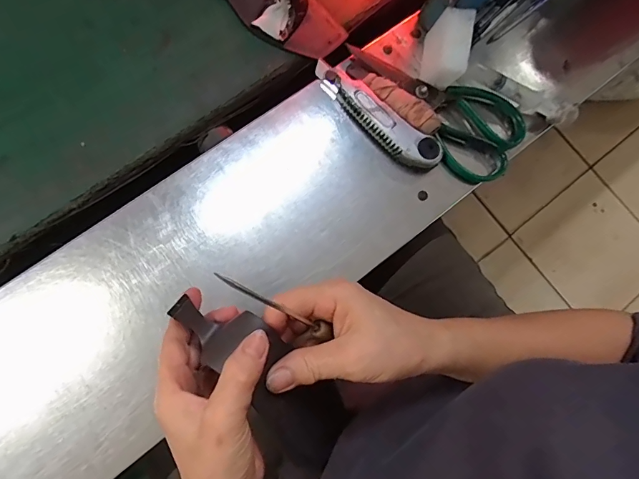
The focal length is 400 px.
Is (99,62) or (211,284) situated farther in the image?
(99,62)

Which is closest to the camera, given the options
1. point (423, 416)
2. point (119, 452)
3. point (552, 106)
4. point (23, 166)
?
point (423, 416)

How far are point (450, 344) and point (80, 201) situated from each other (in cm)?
36.6

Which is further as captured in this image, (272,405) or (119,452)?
(119,452)

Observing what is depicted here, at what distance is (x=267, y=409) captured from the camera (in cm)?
26.1

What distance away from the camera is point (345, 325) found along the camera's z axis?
271 mm

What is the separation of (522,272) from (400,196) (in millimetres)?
1089

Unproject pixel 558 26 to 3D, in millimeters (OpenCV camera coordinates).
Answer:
(354, -318, 621)

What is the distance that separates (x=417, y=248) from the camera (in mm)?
431

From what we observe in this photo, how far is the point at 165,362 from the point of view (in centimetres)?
27.4

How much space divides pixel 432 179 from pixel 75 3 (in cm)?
45.1

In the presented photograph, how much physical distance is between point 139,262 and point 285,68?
0.866 feet

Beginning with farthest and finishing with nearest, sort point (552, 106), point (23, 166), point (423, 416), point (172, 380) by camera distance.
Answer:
point (552, 106)
point (23, 166)
point (423, 416)
point (172, 380)

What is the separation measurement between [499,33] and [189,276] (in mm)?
447

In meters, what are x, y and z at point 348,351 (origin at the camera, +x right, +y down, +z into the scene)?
(0.018, 0.072, 0.257)

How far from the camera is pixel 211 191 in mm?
391

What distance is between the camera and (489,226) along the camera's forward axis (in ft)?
4.38

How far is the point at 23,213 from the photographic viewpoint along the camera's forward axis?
0.38 meters

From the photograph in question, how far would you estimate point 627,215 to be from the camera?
1.43 metres

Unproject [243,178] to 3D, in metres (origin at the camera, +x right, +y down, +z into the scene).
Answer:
(-0.077, -0.061, 0.399)

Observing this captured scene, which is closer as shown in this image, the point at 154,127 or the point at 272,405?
the point at 272,405

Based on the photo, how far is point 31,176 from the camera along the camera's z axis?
38.9 centimetres

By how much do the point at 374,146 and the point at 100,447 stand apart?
38.3cm
